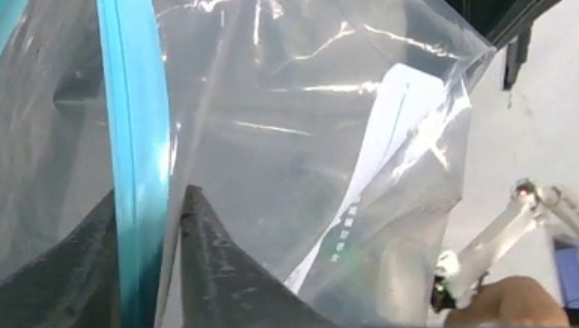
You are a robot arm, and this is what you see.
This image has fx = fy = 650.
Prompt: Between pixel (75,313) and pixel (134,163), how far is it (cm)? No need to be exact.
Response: Roughly 4 centimetres

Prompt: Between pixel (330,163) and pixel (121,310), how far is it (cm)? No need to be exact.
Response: Roughly 12 centimetres

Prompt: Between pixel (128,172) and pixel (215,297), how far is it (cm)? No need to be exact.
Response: Roughly 4 centimetres

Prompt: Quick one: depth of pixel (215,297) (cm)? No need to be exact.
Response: Roughly 9 centimetres

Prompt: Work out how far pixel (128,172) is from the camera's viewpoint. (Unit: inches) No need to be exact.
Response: Roughly 5 inches

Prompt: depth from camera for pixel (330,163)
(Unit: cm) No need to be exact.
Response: Roughly 22 centimetres

